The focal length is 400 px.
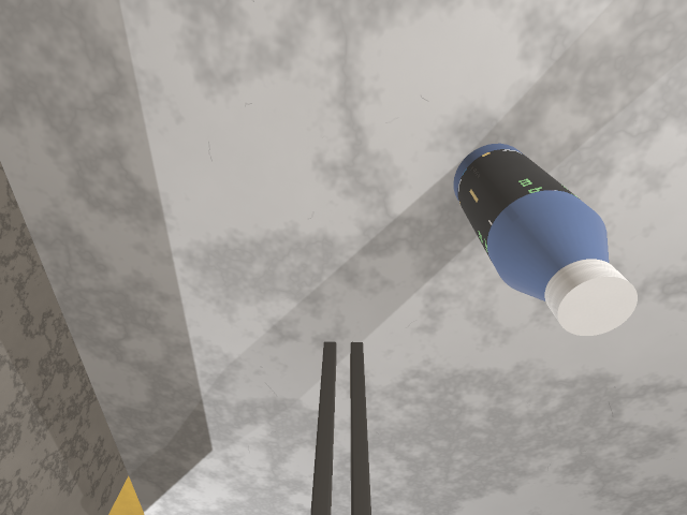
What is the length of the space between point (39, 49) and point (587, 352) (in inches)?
19.31

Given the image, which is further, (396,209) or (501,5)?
(396,209)

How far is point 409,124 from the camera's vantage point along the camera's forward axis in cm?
26.9

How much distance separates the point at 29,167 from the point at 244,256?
0.169m

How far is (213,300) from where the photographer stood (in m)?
0.353

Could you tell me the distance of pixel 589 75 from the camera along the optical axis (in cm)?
25.0

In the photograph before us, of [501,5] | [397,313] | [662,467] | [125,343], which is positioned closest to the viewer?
[501,5]

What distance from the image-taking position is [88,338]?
381 millimetres

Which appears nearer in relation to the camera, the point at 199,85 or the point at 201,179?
the point at 199,85

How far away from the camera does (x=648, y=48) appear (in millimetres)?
241

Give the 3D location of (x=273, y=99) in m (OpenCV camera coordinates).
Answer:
(-0.047, -0.106, 0.264)

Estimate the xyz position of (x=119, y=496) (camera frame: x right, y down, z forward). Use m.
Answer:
(-1.018, 1.087, 1.798)

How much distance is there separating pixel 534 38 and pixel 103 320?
411 mm

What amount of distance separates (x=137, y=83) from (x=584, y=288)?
28.4 centimetres

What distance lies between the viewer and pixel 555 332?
1.170ft

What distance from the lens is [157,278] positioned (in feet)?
1.123

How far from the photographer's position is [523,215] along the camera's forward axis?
188 mm

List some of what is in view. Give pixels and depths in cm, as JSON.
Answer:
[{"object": "bottle", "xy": [543, 239], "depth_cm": 17.7}]
